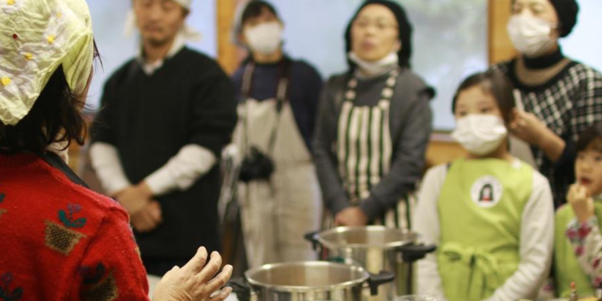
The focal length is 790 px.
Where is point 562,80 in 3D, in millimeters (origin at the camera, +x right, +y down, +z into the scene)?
(871, -235, 2699)

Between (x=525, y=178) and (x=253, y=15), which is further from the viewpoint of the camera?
(x=253, y=15)

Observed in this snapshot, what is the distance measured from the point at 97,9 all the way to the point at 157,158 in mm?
2875

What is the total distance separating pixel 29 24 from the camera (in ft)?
3.17

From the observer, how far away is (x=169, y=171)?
9.53 feet

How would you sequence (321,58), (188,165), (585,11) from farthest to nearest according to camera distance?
(321,58) > (585,11) > (188,165)

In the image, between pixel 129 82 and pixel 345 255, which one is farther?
pixel 129 82

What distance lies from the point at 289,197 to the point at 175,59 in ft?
4.61

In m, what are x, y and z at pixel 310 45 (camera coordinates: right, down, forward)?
(0.06, -0.64, 4.90)

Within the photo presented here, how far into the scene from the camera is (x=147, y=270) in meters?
2.91

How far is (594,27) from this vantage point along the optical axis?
369 cm

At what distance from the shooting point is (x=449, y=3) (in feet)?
13.9

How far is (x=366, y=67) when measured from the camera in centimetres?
309

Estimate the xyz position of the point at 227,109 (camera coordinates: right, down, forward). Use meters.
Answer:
(-0.28, -0.15, 2.99)

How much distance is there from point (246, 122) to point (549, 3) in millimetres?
1896

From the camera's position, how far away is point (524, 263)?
7.59 ft

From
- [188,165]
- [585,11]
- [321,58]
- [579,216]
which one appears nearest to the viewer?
[579,216]

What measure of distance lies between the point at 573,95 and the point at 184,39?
57.7 inches

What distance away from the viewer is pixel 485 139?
2433 mm

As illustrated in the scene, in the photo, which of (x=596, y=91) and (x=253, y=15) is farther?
(x=253, y=15)

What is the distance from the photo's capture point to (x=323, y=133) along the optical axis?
318cm

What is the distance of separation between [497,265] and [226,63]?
3128mm

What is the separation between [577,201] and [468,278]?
0.38m
